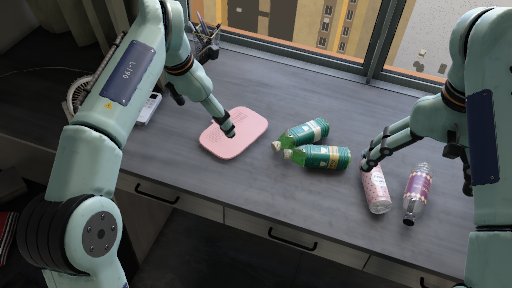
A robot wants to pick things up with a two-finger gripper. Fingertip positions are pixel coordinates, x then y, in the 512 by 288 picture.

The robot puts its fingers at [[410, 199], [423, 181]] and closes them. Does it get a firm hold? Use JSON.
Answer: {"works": false, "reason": "too_narrow"}

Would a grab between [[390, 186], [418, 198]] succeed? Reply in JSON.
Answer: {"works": false, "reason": "finger_hits_object"}

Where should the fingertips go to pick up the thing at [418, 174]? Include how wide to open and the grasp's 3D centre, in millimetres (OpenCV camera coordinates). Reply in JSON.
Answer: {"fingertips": [[403, 185], [431, 196]], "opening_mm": 83, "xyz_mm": [469, 136, 1194]}

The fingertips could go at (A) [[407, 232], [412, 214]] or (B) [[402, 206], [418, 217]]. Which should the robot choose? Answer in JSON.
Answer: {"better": "A", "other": "misses"}

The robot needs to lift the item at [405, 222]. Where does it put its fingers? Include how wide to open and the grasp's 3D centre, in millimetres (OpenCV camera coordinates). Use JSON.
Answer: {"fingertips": [[399, 217], [416, 227]], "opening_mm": 52, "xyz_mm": [421, 218, 1140]}

